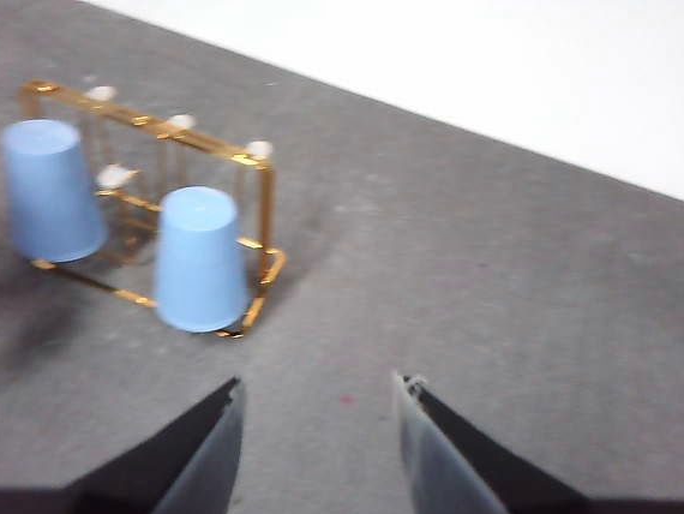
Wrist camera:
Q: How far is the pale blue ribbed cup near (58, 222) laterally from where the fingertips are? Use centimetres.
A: Left by 23.3cm
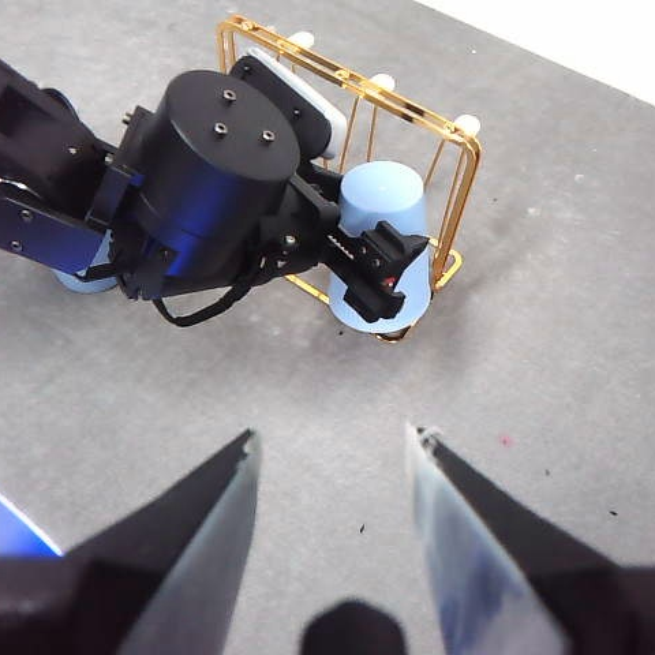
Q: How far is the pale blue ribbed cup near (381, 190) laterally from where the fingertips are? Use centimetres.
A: Right by 2.3cm
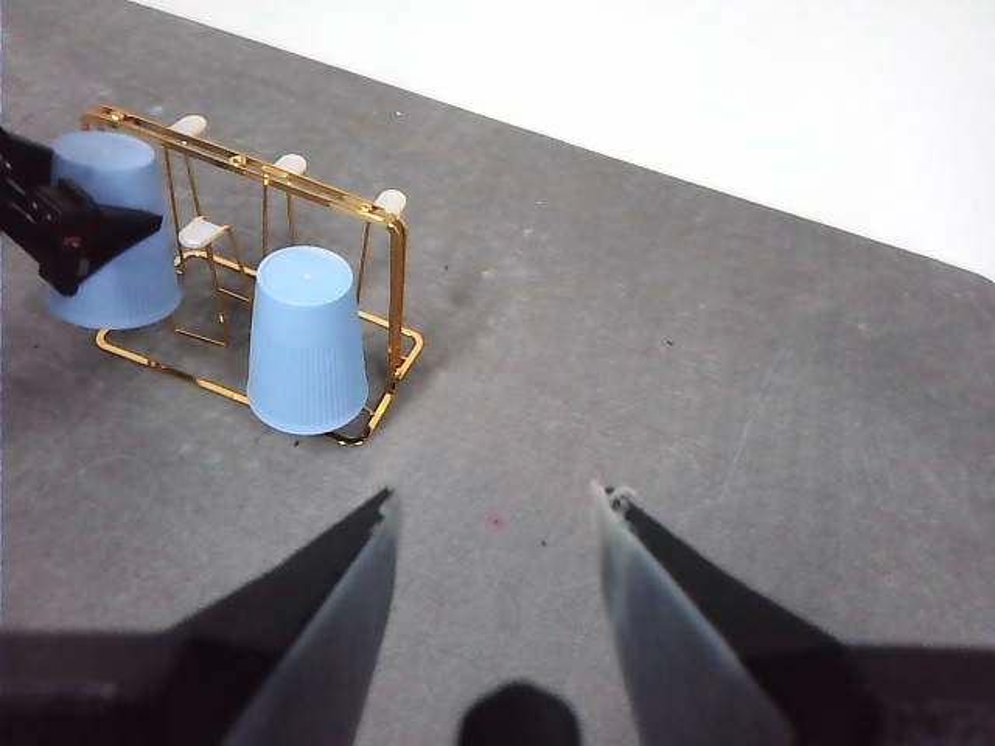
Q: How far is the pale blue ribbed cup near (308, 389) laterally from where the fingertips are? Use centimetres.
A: Left by 12.7cm
